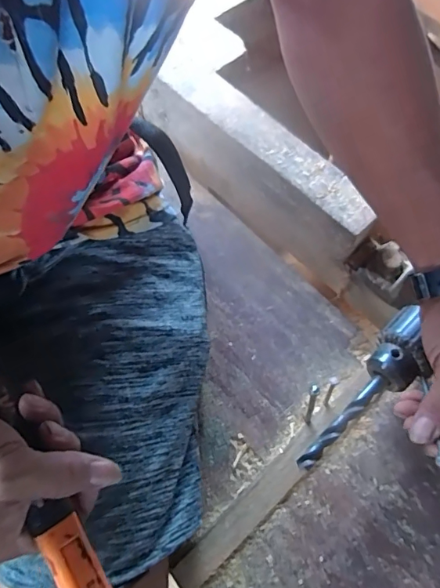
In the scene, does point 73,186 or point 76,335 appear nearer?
point 73,186

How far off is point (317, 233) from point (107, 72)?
1.074 ft

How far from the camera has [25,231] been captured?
0.295 m

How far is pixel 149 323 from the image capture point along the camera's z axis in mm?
378

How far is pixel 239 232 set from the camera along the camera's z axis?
527mm

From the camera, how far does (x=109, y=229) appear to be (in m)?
0.353

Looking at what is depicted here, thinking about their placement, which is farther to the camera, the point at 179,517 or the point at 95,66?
the point at 179,517

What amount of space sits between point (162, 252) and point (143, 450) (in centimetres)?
16.8

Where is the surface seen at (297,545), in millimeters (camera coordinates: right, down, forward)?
(67, 216, 395)

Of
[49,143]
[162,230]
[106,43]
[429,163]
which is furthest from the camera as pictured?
[162,230]

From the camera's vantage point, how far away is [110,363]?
1.161 feet

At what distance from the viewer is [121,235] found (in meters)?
0.372

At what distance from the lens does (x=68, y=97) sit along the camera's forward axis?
24.2 cm

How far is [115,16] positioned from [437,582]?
0.466 meters

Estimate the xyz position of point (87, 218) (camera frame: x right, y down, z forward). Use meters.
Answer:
(-0.098, -0.056, 0.341)

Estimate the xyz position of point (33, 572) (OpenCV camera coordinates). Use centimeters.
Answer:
(-13.0, 19.3, 31.9)

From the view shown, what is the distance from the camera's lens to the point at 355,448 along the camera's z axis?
428mm

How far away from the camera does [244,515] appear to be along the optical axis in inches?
15.88

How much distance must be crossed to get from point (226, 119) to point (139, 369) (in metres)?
0.308

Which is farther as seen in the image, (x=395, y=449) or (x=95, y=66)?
(x=395, y=449)

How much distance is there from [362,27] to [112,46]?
0.174 metres

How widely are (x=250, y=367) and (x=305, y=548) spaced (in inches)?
6.49

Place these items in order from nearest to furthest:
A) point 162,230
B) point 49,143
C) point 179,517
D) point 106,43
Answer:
1. point 106,43
2. point 49,143
3. point 179,517
4. point 162,230
